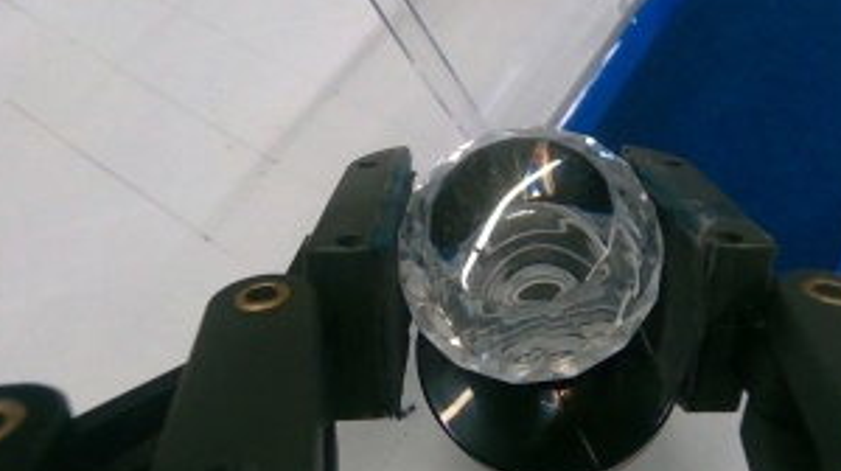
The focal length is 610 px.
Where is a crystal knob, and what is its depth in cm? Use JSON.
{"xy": [528, 239], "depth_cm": 10.1}
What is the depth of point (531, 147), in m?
0.10
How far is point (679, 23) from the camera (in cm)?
16.8
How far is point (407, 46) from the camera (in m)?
0.20
